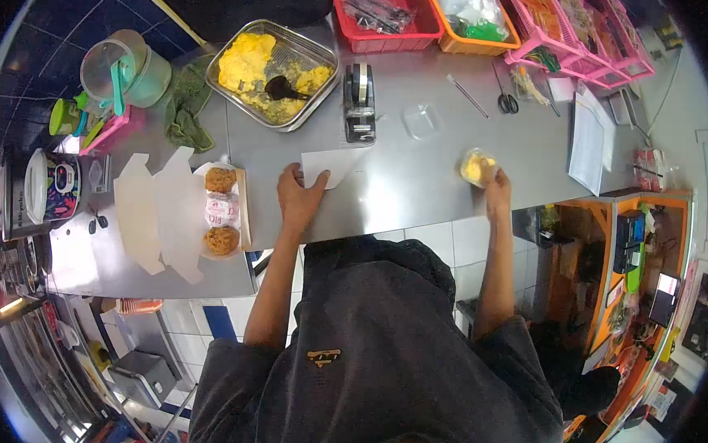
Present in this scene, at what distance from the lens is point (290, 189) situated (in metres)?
0.445

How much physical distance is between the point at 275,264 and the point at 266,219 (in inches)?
7.07

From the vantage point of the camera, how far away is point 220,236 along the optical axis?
1.581ft

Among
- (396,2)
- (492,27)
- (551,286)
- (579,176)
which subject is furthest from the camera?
(551,286)

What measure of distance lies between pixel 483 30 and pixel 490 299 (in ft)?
1.901

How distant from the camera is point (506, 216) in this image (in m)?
0.437

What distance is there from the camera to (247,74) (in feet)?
1.581

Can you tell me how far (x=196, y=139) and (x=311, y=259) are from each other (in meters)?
0.419

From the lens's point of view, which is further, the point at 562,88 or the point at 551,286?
the point at 551,286

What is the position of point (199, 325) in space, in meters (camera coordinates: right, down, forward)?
(-1.073, 0.722, 1.412)

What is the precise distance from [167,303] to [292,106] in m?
1.713

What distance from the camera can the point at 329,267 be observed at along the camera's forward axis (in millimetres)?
511

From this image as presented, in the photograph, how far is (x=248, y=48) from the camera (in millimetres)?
454

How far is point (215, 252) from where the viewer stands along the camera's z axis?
0.484 meters

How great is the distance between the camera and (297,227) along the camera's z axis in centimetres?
41.9

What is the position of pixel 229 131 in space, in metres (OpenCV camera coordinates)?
(-0.290, -0.212, 0.516)

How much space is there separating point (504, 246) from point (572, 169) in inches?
16.59

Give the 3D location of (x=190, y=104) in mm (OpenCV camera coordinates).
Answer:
(-404, -295, 485)

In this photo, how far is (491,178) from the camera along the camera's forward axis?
462 millimetres

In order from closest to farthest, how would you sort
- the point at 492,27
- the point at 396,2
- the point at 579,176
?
the point at 492,27
the point at 396,2
the point at 579,176

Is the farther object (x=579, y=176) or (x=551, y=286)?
(x=551, y=286)

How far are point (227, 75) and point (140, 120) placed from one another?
38.0 cm

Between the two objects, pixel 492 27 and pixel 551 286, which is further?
pixel 551 286
